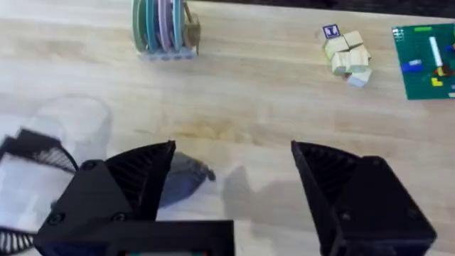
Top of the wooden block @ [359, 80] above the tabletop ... 1.2 in.
